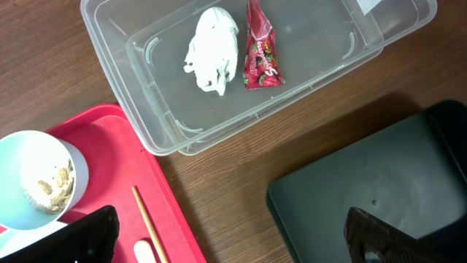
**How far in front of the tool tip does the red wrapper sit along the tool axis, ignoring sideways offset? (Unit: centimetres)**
26.0 cm

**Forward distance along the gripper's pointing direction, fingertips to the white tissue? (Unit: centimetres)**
24.5 cm

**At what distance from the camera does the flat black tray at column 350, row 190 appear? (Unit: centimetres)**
31.5 cm

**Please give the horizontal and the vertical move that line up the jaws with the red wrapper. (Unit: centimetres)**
3.8 cm to the right, then 4.1 cm up

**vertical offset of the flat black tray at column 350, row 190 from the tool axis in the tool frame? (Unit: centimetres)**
13.2 cm down

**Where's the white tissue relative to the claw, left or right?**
Left

